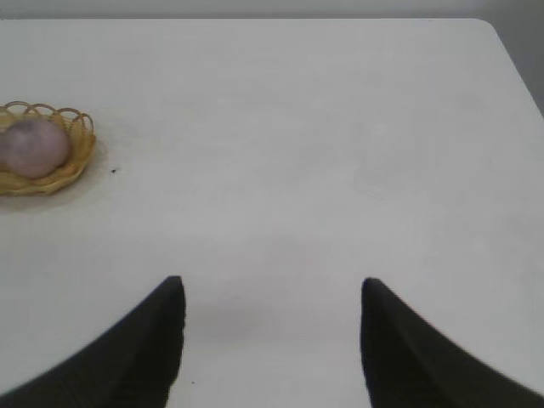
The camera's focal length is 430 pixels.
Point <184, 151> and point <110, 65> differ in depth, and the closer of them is point <184, 151>.
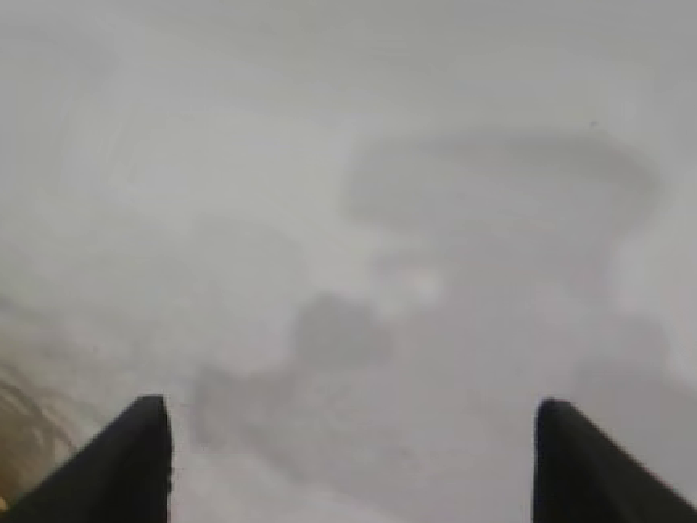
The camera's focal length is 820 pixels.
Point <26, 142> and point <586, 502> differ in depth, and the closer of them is point <586, 502>.
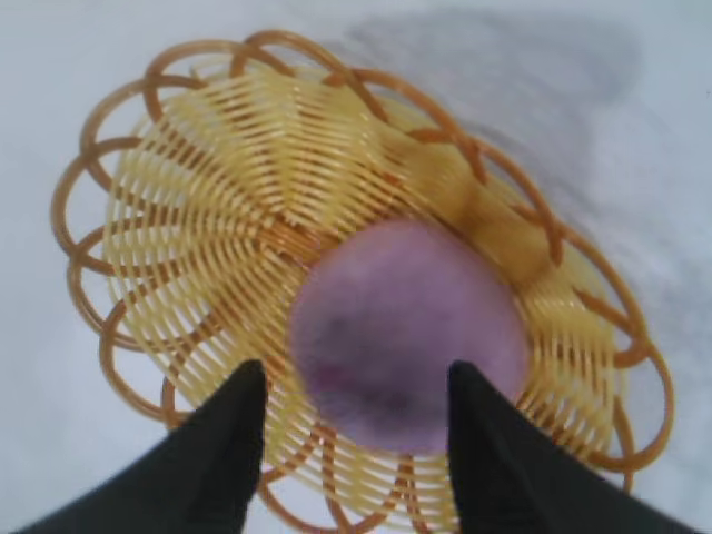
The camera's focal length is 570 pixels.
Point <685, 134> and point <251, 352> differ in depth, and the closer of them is point <685, 134>.
